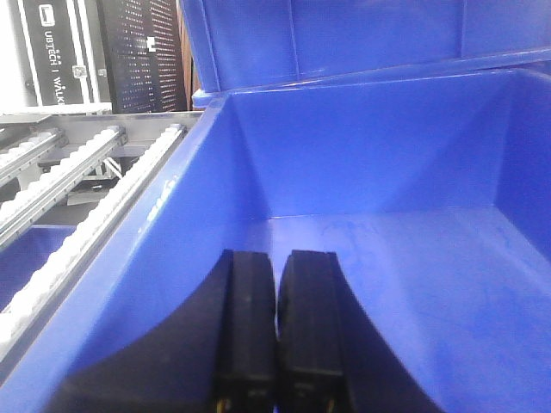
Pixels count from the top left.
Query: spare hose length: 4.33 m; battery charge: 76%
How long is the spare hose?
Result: 4.33 m
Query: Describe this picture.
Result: A dark two-fingered gripper points into an empty blue bin, with a metal frame holding rows of white rollers to its left.
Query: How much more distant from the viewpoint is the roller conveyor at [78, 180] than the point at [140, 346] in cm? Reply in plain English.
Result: The extra depth of the roller conveyor at [78, 180] over the point at [140, 346] is 72.9 cm.
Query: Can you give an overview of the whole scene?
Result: A large, open blue container fills most of the view, and nothing can be seen inside it. Two dark gripper fingers reach up from the bottom edge. On the left are white rollers on a metal frame, and behind them are upright dark and pale panels next to more blue plastic.
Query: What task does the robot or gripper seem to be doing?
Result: Reaching into a blue bin
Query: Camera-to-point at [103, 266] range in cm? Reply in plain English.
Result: The camera sees the point at [103, 266] at a depth of 17.9 cm.
